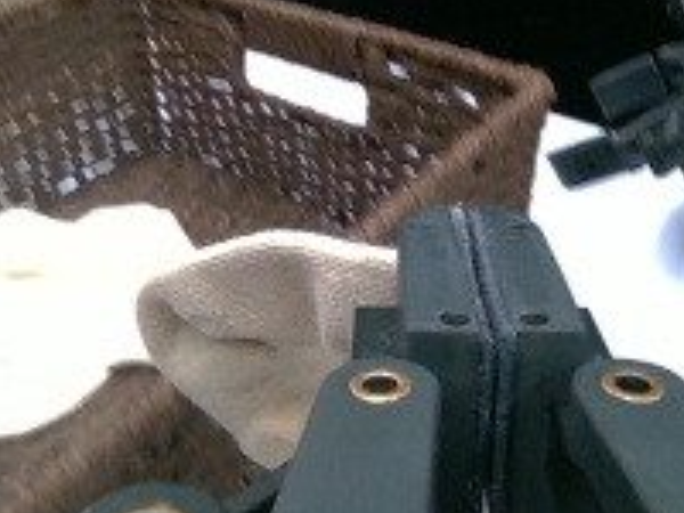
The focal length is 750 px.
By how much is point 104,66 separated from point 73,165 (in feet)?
0.20

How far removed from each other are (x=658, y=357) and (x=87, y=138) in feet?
1.09

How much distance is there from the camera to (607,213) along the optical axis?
0.43 meters

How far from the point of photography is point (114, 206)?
0.43 m

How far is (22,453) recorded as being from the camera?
0.30m

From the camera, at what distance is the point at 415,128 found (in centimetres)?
35.1

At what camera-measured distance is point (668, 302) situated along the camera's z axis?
372mm

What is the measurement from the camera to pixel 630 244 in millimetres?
411

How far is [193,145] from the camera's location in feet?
1.53

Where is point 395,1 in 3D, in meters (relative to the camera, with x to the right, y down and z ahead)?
(0.111, -0.527, 1.509)

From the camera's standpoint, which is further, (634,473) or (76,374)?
(76,374)

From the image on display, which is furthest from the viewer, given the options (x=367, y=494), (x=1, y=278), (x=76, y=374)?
(x=1, y=278)

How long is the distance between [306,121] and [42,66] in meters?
0.14

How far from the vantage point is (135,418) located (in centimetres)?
16.7

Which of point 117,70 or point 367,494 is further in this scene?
point 117,70

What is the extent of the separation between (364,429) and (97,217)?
0.36 metres

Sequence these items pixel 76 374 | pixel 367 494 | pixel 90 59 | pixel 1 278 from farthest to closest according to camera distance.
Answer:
1. pixel 90 59
2. pixel 1 278
3. pixel 76 374
4. pixel 367 494

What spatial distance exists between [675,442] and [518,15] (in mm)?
1384

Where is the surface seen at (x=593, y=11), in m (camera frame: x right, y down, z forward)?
(0.432, -0.420, 1.230)

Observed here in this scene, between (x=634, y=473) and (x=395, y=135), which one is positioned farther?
(x=395, y=135)

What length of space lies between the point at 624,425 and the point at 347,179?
0.34 metres

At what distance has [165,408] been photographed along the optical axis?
0.560 feet

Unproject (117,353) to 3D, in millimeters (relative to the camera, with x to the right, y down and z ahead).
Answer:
(-97, 42, 331)
